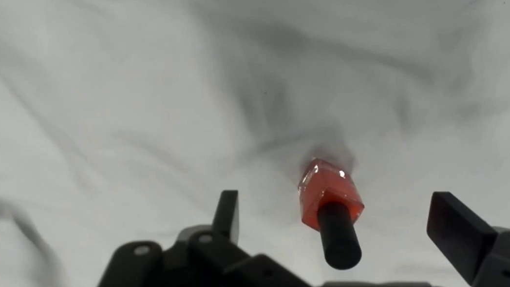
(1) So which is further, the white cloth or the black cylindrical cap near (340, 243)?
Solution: The white cloth.
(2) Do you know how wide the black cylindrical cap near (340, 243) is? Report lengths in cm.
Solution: 1.7 centimetres.
